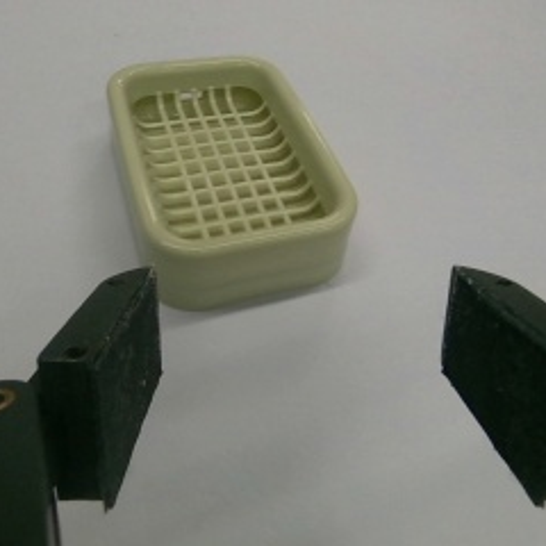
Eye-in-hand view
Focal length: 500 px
### the soap dish at [233, 176] how wide
[a] 0.533 m
[b] 0.289 m
[c] 0.085 m
[d] 0.156 m
c

